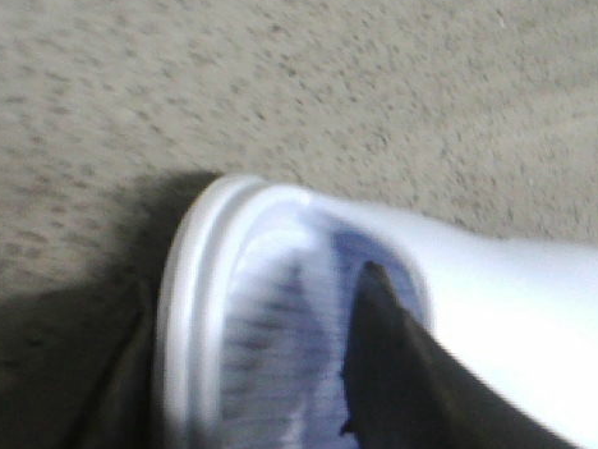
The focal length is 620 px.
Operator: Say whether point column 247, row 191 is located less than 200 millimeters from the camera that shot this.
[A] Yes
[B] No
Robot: [A]
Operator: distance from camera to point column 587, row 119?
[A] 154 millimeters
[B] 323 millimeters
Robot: [B]
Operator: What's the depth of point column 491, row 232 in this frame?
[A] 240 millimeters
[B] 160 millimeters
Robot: [A]
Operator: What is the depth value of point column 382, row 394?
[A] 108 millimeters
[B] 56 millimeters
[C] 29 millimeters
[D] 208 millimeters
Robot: [A]
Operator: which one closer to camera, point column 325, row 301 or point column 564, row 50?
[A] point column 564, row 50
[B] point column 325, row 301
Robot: [B]
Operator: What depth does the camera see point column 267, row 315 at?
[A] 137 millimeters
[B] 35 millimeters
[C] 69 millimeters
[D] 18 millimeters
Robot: [A]
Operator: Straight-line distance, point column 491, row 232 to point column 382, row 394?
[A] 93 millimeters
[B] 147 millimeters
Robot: [B]
